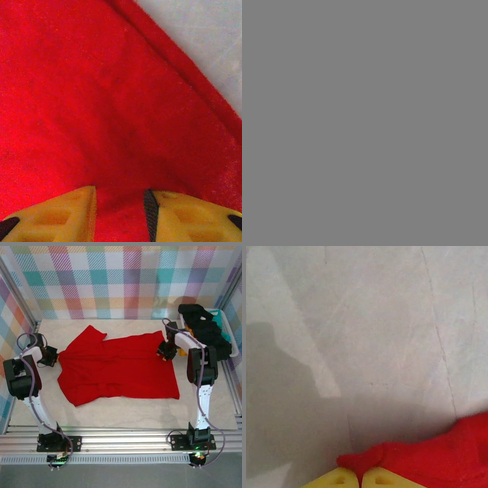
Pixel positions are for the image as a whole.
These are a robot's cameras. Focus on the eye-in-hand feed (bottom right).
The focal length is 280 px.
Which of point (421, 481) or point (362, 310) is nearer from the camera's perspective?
point (362, 310)

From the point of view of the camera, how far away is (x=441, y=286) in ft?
0.350

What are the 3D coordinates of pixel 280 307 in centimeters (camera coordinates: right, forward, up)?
(-2.4, 7.8, 1.6)

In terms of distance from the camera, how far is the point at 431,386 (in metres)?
0.120

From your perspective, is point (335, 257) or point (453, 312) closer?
point (335, 257)

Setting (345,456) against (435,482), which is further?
(435,482)

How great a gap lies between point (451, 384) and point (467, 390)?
0.043ft

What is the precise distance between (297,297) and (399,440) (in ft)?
0.239

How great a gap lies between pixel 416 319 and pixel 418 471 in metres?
0.063

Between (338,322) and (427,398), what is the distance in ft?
0.180

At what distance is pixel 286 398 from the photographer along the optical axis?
8.7 cm

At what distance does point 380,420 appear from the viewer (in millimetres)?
111

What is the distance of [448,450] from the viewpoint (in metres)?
0.127

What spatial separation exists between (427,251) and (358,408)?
0.196 ft

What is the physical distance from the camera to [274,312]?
0.254 ft

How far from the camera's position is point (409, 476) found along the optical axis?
0.115 metres

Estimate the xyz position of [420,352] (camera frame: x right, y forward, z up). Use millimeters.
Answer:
(21, 111, 6)

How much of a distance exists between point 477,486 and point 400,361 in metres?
0.085

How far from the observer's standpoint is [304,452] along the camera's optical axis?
0.316 ft

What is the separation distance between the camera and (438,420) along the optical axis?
130mm

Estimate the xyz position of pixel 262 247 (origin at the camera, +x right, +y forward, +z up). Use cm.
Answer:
(-2.6, 7.1, 3.0)
